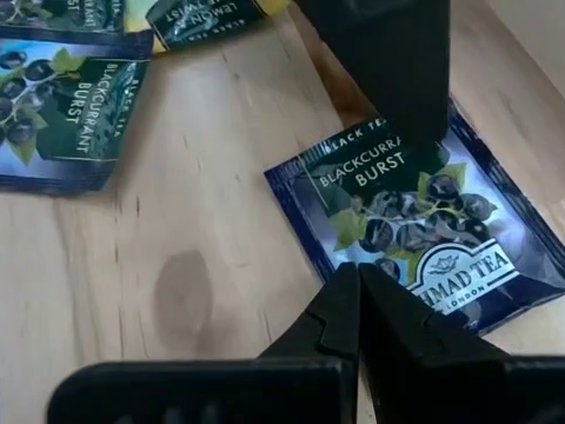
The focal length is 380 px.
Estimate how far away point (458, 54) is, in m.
0.155
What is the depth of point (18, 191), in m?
0.119
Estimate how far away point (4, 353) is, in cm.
10.0
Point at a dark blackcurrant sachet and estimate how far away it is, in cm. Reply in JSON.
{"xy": [419, 210], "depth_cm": 11.3}
